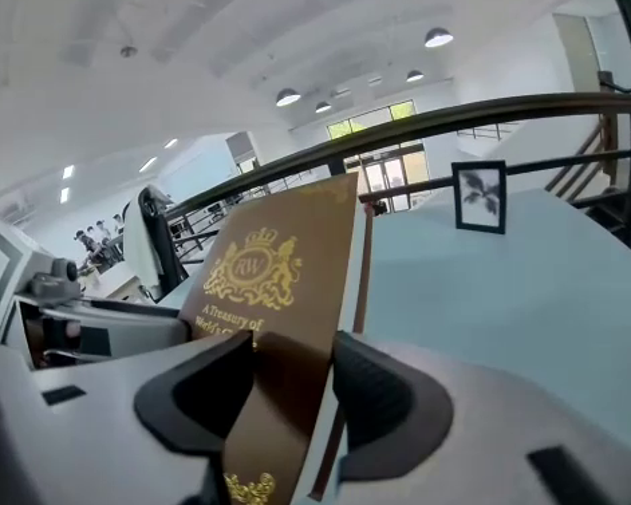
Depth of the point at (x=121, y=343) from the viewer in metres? Somewhere near 0.09 m.
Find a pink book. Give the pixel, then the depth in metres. I don't see any pink book in this image.
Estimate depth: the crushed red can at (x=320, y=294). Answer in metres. I can't tell, because I don't see any crushed red can.
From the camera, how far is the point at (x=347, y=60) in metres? Maybe 4.16 m.
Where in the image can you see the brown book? (x=275, y=279)
